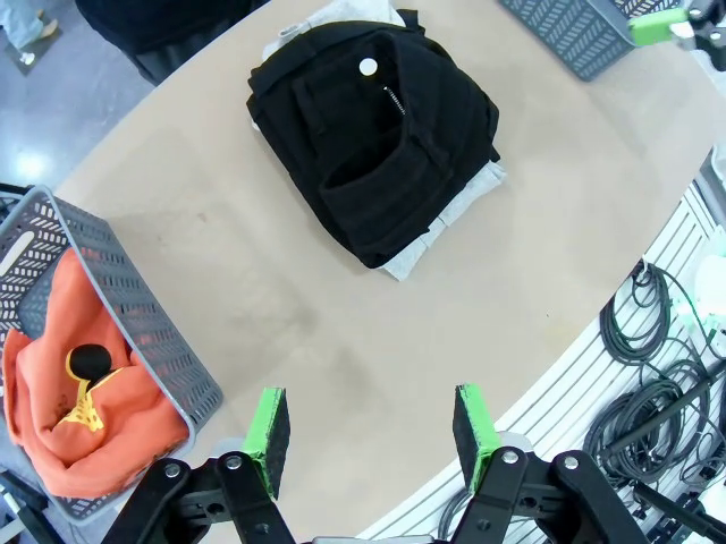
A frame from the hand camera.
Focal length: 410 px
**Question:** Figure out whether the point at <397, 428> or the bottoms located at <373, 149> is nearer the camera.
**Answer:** the bottoms located at <373, 149>

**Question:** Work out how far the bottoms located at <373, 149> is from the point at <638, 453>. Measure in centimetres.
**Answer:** approx. 69.5 centimetres

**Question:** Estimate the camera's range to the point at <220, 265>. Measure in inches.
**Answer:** approx. 17.5 inches

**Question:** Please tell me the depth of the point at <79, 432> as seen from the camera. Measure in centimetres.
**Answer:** approx. 28.7 centimetres

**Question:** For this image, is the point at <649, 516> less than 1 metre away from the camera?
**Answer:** yes

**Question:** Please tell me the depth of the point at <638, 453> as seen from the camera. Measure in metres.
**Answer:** approx. 0.573 metres

